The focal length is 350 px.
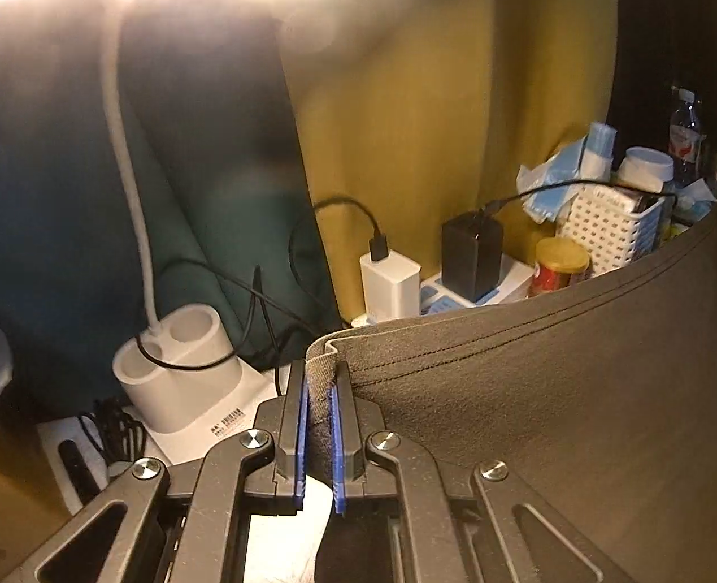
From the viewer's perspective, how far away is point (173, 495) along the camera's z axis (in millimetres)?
60

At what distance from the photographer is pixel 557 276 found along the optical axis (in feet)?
0.91

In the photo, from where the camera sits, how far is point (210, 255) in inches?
8.71

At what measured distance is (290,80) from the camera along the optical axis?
0.577 ft

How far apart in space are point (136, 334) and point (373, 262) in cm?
18.7

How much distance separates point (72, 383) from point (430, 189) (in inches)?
13.07

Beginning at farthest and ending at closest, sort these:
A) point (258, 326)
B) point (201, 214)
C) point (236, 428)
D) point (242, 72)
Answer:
point (258, 326) → point (236, 428) → point (201, 214) → point (242, 72)

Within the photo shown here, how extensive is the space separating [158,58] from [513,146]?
326 mm

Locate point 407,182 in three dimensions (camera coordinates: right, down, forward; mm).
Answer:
(38, -80, 249)

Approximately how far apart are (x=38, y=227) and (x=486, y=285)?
34.1cm

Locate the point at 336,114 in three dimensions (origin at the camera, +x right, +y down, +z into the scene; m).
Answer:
(-0.012, -0.111, 0.199)

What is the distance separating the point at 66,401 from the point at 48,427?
0.184 ft

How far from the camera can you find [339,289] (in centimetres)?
28.0

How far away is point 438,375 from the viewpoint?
0.455ft

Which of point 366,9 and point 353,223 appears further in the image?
point 353,223

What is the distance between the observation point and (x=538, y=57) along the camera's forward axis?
0.776 ft

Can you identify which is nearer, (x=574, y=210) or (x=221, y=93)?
(x=221, y=93)

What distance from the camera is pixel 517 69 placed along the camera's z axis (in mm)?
262

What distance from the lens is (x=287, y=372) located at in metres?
0.28

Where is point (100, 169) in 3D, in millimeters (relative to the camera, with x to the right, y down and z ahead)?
(-136, -65, 140)

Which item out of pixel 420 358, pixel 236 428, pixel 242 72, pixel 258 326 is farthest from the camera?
pixel 258 326

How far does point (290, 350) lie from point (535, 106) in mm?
331

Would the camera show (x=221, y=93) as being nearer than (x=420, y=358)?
No
